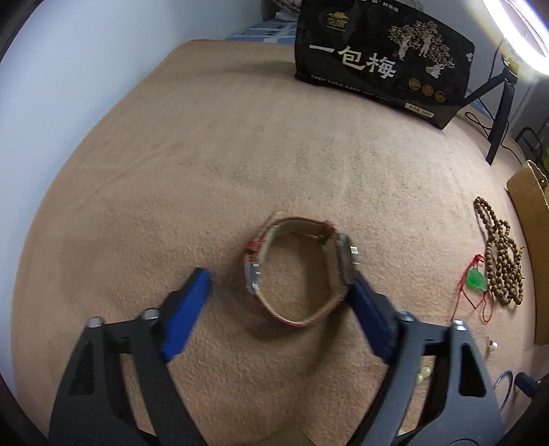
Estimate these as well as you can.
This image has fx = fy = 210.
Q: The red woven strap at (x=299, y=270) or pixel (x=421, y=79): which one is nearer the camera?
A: the red woven strap at (x=299, y=270)
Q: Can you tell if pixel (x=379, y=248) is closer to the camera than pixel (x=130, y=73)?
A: yes
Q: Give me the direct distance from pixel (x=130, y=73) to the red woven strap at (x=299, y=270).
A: roughly 377mm
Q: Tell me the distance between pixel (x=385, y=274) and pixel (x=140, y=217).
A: roughly 168mm
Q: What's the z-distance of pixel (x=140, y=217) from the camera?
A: roughly 127mm
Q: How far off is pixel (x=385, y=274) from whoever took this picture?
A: roughly 116mm
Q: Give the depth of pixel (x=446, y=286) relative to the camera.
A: roughly 109mm
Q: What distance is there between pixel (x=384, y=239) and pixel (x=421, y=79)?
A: roughly 224mm
